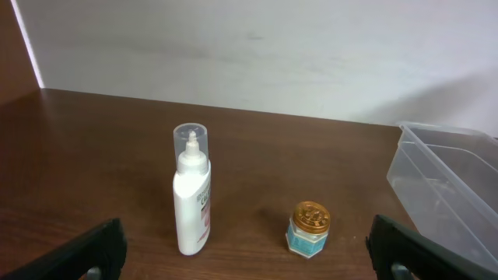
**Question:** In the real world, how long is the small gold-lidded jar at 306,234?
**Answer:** ~6.0 cm

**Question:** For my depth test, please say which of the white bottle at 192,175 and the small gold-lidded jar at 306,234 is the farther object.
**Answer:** the small gold-lidded jar

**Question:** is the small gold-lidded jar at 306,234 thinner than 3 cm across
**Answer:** no

